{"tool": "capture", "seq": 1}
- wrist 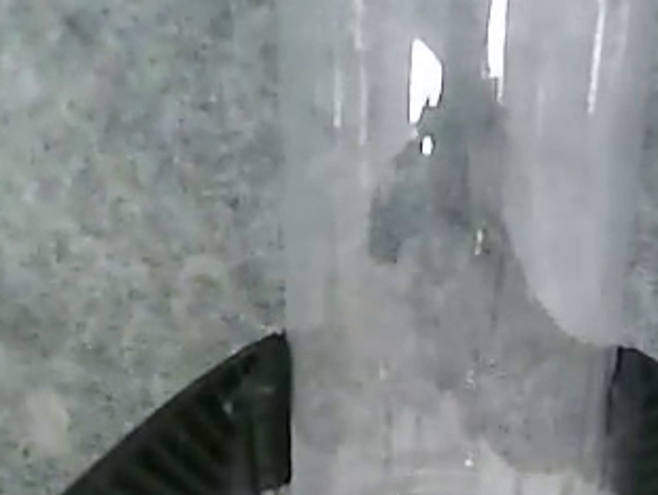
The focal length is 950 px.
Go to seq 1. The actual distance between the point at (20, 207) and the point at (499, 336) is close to seventy millimetres.
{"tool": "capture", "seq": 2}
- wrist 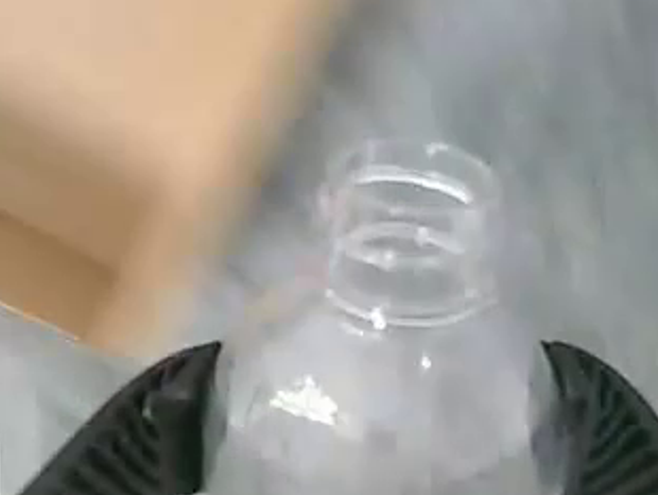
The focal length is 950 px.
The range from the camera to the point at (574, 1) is two hundred twenty millimetres.
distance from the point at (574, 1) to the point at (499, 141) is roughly thirty-seven millimetres
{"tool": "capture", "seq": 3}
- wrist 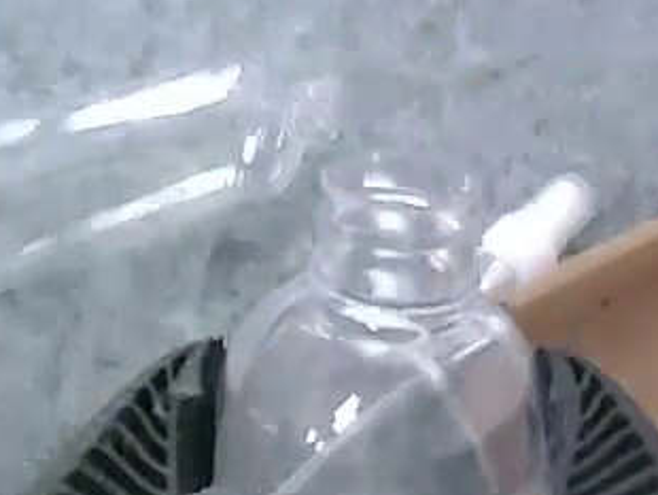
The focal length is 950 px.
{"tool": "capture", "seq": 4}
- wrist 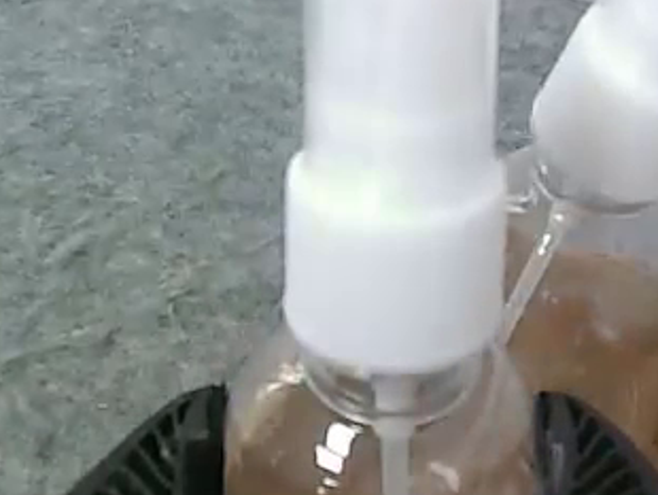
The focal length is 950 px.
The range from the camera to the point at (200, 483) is one hundred twenty-one millimetres.
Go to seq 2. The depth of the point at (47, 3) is two hundred twenty millimetres.
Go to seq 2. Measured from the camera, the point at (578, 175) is two hundred twenty-seven millimetres away.
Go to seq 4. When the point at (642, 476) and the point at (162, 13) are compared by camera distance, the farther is the point at (162, 13).
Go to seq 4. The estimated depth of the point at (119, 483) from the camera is one hundred twelve millimetres.
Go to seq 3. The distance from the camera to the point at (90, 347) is two hundred sixty-three millimetres.
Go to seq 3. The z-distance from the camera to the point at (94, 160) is two hundred ninety millimetres.
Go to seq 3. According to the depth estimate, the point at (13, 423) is two hundred fifty-three millimetres from the camera.
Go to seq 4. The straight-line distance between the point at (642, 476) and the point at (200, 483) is fifty-three millimetres.
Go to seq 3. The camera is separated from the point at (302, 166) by two hundred ninety-seven millimetres.
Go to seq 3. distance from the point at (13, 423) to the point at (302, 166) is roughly one hundred nine millimetres
